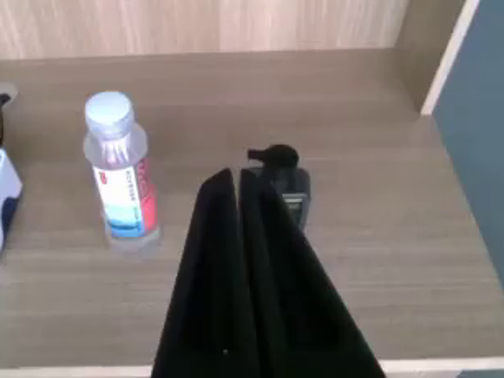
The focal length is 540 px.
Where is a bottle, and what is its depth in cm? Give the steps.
Location: (115, 140)
Edges: (94, 176), (148, 168)
Size in the image = sqrt((148 - 94)^2 + (176 - 168)^2) = 55 px
True size: about 4.8 cm
Distance from the camera = focal length * true size / size in the image = 540 * 4.8 / 55 = 47.1 cm
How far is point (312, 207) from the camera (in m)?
0.63
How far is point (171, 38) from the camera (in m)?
0.75
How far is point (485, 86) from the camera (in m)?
1.68
